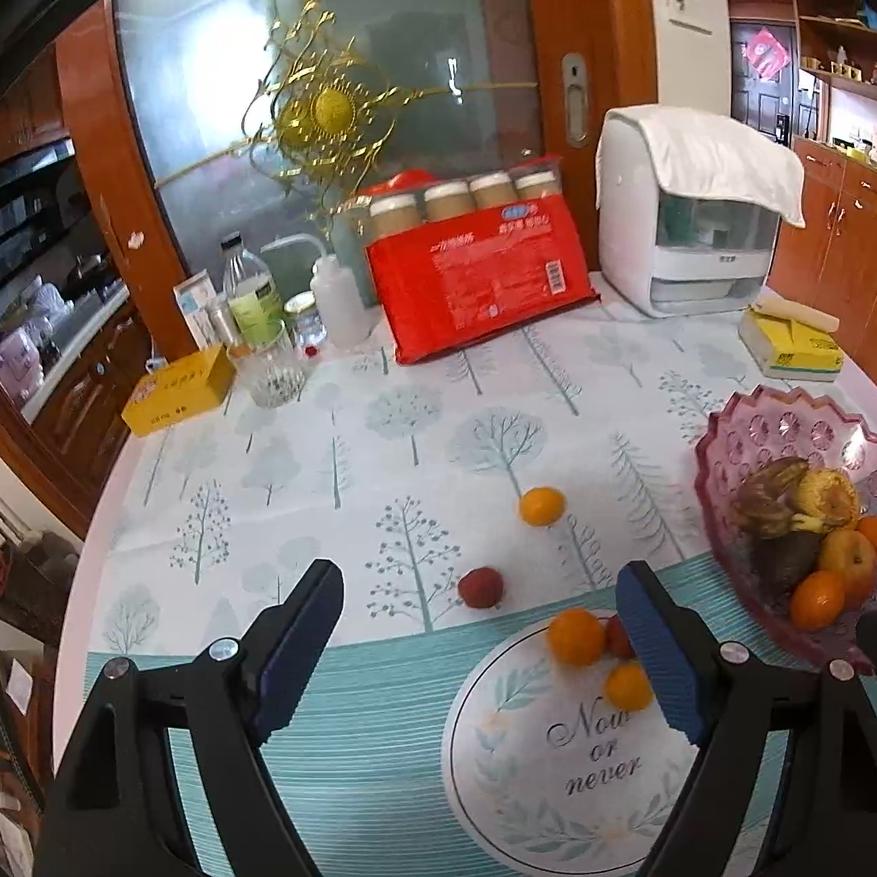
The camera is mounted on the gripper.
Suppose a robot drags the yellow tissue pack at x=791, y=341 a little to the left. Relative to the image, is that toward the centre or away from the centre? toward the centre
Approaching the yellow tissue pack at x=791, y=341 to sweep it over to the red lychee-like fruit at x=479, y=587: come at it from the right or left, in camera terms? right
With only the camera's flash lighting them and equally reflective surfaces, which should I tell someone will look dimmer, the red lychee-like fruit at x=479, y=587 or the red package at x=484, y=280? the red package
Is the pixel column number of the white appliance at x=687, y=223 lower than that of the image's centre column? no
